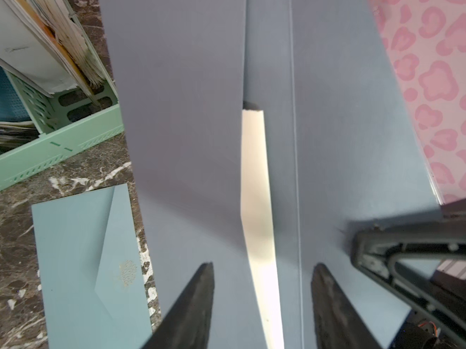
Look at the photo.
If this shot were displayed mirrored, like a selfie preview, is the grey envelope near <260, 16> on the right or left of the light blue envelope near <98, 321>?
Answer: left
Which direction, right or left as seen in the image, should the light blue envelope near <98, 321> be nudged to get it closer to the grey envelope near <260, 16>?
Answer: right
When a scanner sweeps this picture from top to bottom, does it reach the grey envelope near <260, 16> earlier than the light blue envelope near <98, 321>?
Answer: yes
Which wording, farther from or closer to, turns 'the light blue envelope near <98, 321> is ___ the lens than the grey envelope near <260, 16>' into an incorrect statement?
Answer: closer to
